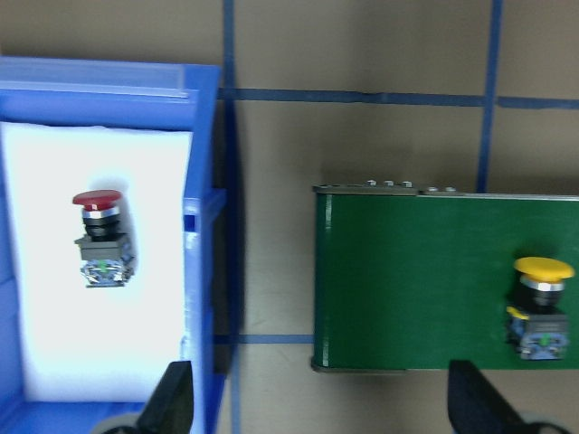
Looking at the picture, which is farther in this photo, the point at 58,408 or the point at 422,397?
the point at 422,397

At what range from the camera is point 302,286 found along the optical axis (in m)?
0.412

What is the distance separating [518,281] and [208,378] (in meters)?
0.277

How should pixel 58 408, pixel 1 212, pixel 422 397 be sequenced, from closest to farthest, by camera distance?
pixel 1 212 → pixel 58 408 → pixel 422 397

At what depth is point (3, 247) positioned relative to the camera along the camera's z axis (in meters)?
0.365

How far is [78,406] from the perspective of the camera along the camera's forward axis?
401mm

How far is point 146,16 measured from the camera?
1.184ft

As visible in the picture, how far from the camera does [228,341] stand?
420mm

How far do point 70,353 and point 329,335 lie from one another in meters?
0.248

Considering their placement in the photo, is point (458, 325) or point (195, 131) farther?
point (458, 325)

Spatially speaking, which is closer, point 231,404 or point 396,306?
point 396,306

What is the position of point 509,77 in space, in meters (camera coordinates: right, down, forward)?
(0.197, -0.127, 0.381)

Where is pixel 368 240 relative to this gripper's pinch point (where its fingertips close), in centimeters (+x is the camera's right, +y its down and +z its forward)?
(4.8, -3.9, 17.5)

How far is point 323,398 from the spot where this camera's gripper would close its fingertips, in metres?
0.307

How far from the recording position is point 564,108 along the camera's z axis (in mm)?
388

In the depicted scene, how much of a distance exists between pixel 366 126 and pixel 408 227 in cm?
10.8

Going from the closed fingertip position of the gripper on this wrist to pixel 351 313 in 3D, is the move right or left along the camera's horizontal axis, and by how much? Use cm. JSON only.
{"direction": "right", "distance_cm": 3.6}

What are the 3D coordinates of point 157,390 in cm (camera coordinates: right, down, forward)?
(-4.0, 5.2, 12.4)

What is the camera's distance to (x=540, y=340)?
33.5cm

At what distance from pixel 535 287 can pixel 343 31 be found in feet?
0.877

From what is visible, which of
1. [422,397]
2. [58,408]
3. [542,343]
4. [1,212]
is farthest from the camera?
[422,397]

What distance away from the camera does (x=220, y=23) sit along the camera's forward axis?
0.363 metres

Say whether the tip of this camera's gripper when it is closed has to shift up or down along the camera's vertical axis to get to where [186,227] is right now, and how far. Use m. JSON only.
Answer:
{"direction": "up", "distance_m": 0.051}

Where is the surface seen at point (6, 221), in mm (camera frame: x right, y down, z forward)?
(-254, 5, 369)

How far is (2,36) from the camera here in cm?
36.0

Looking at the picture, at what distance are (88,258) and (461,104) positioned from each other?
0.356m

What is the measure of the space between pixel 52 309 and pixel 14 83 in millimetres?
202
